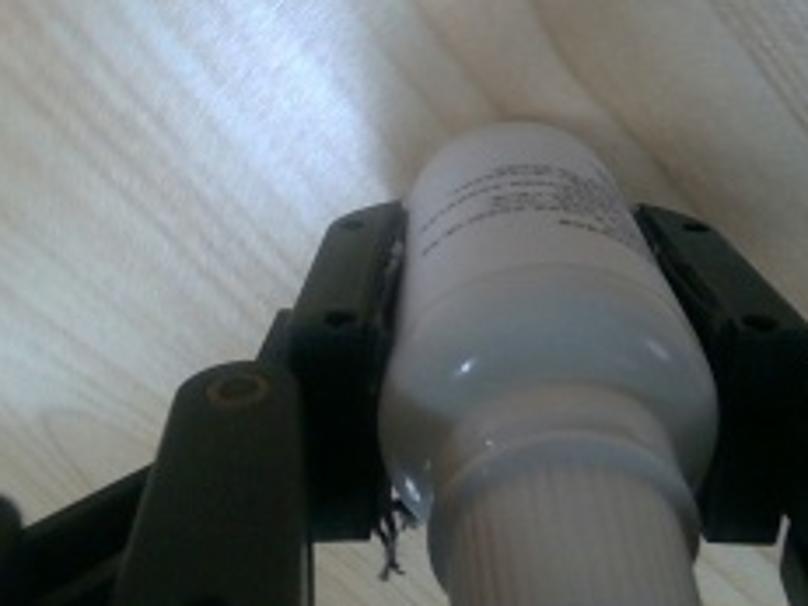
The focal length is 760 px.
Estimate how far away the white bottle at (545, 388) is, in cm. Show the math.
Physical size ≈ 3.1 cm
Endpoints: (386, 388), (715, 388)
Apparent size = 715 - 386 = 329 px
Depth = focal length * physical size / apparent size = 760 * 3.1 / 329 = 7.2 cm
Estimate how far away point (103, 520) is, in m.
0.067
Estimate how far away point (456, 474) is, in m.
0.063
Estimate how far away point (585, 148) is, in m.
0.109
